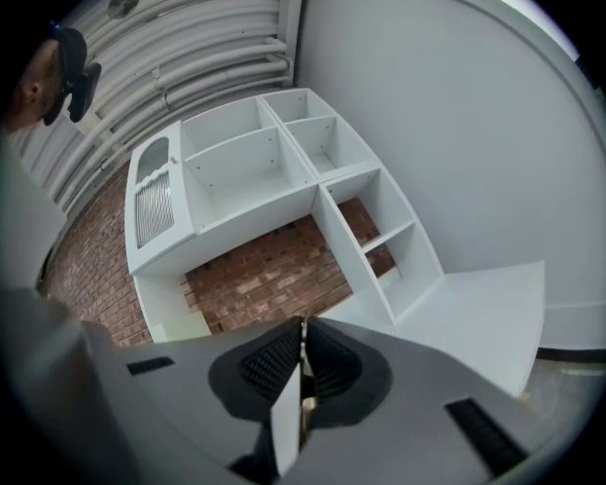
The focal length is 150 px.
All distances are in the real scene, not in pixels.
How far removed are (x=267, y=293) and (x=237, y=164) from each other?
612 millimetres

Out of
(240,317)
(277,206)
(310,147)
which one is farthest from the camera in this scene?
(310,147)

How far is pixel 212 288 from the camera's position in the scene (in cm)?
63.0

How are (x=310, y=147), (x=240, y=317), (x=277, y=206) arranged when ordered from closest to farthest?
(x=277, y=206)
(x=240, y=317)
(x=310, y=147)

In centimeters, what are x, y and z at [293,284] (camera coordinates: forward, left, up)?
(67.5, 4.7, -20.0)

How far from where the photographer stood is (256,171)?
69.4 centimetres

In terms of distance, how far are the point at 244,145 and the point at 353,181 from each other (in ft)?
1.530

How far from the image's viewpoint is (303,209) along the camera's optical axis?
0.606 metres

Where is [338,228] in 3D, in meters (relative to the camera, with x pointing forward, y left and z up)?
(0.473, -0.116, 0.047)

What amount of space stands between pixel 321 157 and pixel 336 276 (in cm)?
67.5

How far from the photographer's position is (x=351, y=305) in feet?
1.959

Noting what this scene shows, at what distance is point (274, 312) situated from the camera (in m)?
0.638

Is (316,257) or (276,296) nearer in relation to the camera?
(276,296)

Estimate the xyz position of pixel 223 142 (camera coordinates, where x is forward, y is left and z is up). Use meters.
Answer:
(0.467, 0.312, 0.387)

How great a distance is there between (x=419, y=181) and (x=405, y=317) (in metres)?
0.689

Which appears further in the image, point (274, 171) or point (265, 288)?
point (274, 171)

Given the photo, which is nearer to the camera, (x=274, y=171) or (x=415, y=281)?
(x=415, y=281)

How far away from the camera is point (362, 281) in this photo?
477 millimetres

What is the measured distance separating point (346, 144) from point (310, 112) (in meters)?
0.358

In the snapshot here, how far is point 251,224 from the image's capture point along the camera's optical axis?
502 millimetres

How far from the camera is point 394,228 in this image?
57.9 centimetres

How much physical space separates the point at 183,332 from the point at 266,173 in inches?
30.41

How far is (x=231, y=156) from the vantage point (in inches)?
21.17
